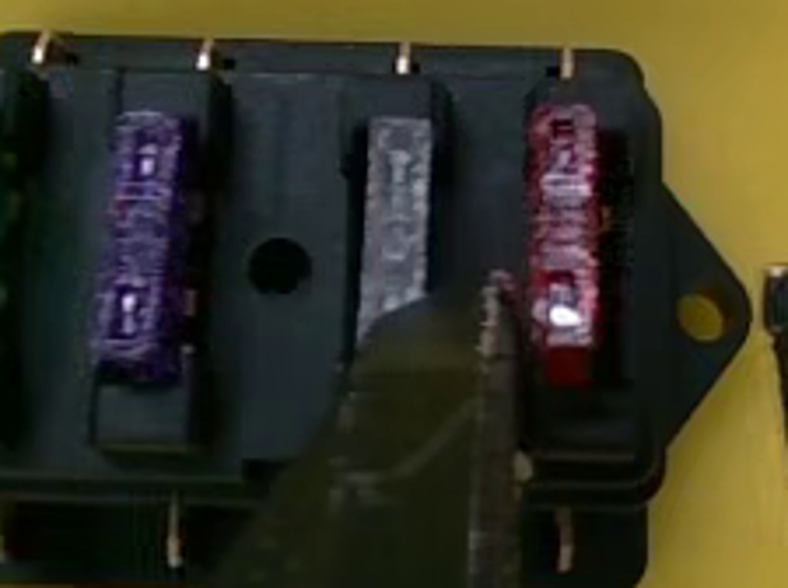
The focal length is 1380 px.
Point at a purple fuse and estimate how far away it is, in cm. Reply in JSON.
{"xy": [152, 159], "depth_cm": 11.0}
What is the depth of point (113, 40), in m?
0.13
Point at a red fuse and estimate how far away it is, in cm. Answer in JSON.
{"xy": [565, 131], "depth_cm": 11.2}
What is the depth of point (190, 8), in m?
0.13
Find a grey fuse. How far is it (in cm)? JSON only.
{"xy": [401, 141], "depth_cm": 11.3}
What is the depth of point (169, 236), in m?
0.11
